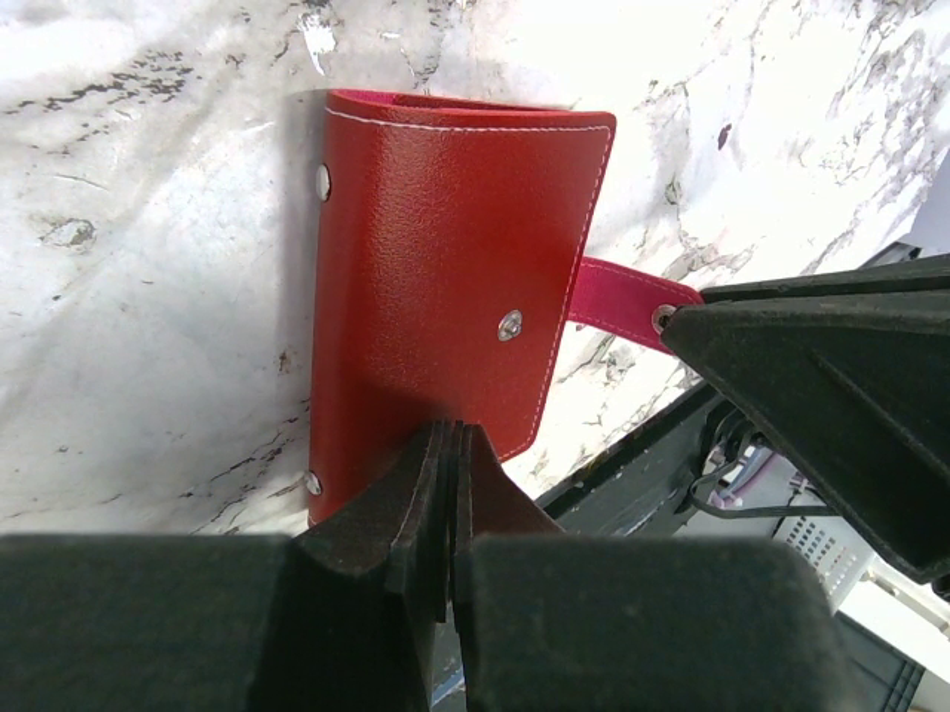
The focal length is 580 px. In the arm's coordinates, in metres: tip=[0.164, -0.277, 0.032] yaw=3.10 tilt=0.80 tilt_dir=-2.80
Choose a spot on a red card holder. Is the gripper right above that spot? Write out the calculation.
Red card holder: pixel (456, 211)
Spot straight below the gripper: (403, 400)
Gap right in the picture ≈ 0.002 m
Gap up in the picture ≈ 0.059 m
Picture right, in the arm's axes = (cos(yaw), sin(yaw)) = (cos(3.10), sin(3.10)) = (-0.999, 0.042)
Picture up, in the arm's axes = (-sin(yaw), cos(yaw)) = (-0.042, -0.999)
Move = gap right × picture right + gap up × picture up = 0.002 × (-0.999, 0.042) + 0.059 × (-0.042, -0.999) = (-0.004, -0.059) m
Goal = tip + move = (0.164, -0.277) + (-0.004, -0.059) = (0.160, -0.336) m
Distance to move = √((-0.004)² + (-0.059)²) = 0.059 m
Lined up (within 0.02 m)? 0.059 ≥ 0.02, so no
